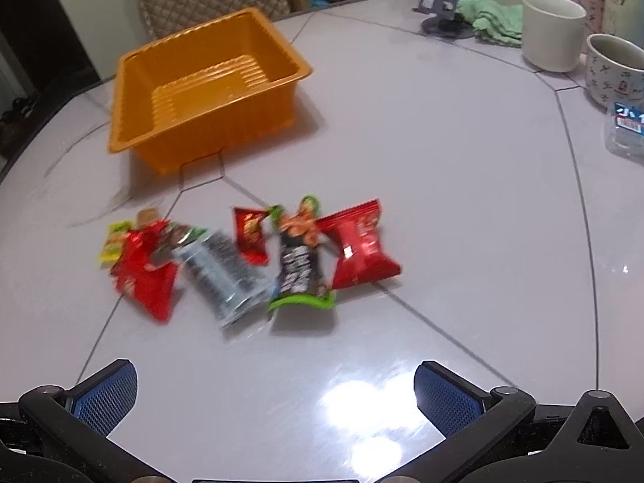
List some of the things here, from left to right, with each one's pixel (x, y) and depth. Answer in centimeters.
- red snack packet: [136, 277], 33.1 cm
- orange plastic basket: [230, 81], 54.7 cm
- clear plastic snack packet: [233, 287], 30.9 cm
- red snack packet: [250, 239], 34.2 cm
- black green snack packet: [301, 280], 29.3 cm
- red snack packet: [362, 260], 29.2 cm

